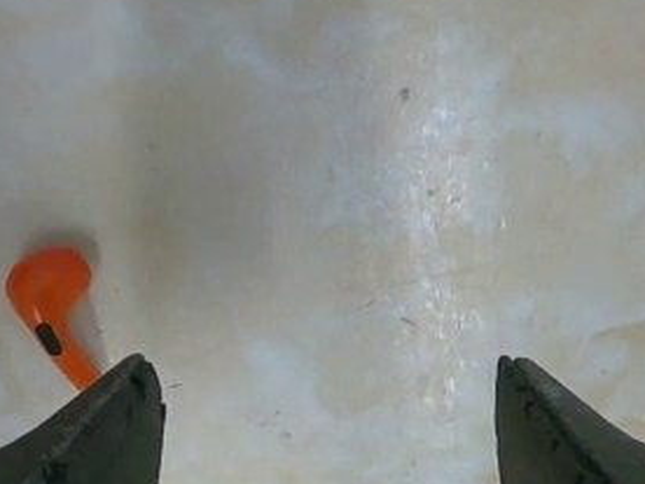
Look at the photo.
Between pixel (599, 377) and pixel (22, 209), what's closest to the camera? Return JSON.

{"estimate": "pixel (22, 209)"}

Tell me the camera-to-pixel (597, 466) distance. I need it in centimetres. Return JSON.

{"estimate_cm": 9.7}

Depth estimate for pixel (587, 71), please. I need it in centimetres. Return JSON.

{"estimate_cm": 20.5}

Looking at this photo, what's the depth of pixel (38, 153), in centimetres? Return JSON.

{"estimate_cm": 17.7}

